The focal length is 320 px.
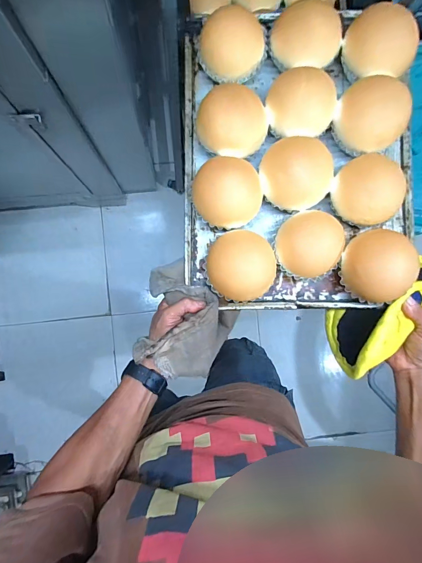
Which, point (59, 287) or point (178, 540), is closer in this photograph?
point (178, 540)

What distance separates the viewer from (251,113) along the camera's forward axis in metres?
0.440

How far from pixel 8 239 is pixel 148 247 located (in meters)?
0.549

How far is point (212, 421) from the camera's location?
0.401 m

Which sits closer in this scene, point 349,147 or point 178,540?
point 178,540

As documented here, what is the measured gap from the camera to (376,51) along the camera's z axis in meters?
0.469

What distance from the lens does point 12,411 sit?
1.197 meters

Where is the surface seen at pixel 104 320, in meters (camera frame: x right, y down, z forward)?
(-0.425, 0.158, 1.253)

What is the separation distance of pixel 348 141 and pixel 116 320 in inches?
40.90

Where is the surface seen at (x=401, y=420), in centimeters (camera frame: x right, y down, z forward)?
(26.3, 19.4, 43.7)

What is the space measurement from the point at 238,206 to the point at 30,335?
1.143 meters

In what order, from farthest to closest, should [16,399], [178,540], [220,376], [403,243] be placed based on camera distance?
[16,399], [220,376], [403,243], [178,540]

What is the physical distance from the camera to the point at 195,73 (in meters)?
0.508

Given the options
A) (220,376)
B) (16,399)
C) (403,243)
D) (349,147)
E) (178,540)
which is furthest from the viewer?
(16,399)

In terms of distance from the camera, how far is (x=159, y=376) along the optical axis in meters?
0.428

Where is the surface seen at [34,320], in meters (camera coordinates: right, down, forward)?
(-0.700, 0.157, 1.244)

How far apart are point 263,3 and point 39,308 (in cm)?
117.4

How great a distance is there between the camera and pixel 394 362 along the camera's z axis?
1.562 ft

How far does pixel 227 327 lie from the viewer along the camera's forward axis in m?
0.477

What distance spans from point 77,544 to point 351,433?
1.282 meters

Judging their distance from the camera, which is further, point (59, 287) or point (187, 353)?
point (59, 287)

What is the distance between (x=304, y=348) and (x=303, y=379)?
5.22 inches

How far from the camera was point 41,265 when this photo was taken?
4.131ft
